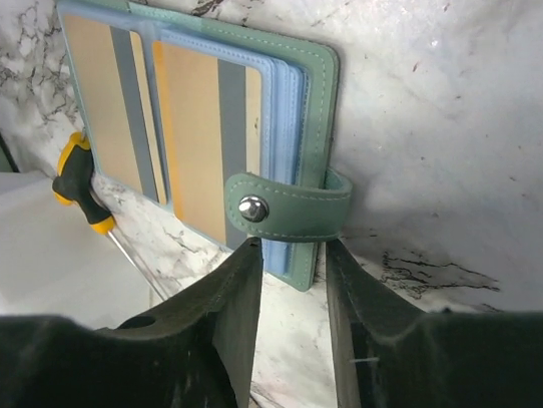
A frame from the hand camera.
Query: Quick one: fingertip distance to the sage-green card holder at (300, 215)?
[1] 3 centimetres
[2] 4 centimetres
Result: [1] 3 centimetres
